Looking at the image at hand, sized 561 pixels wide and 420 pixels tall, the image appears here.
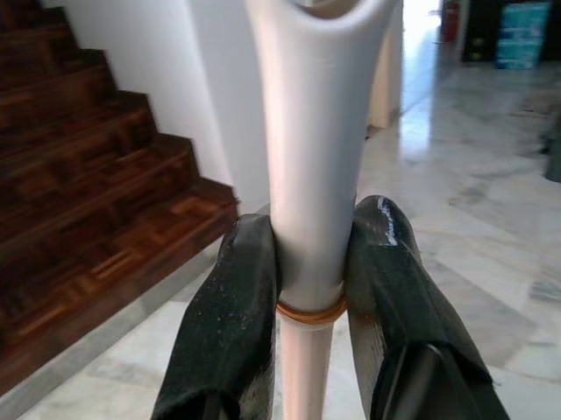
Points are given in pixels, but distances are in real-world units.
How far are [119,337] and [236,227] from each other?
3.531 feet

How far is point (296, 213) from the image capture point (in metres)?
0.08

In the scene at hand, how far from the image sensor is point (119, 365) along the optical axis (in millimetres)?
938

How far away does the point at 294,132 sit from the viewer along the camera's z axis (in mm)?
69

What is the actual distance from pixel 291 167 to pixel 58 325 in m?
1.01

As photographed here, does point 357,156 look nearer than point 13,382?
Yes

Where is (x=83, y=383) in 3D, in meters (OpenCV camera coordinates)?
(-0.508, 0.449, 0.907)

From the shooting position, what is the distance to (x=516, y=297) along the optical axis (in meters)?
0.94

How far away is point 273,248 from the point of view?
3.38 inches

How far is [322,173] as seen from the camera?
2.85 inches

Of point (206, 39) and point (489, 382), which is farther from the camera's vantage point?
point (206, 39)

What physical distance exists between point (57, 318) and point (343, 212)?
102.4 centimetres

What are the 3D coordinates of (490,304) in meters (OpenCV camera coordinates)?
(0.546, 0.255, 0.933)

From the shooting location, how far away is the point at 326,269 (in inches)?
3.47

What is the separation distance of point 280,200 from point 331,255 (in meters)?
0.02

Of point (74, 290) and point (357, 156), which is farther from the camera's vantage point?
point (74, 290)

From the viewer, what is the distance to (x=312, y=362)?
121 mm
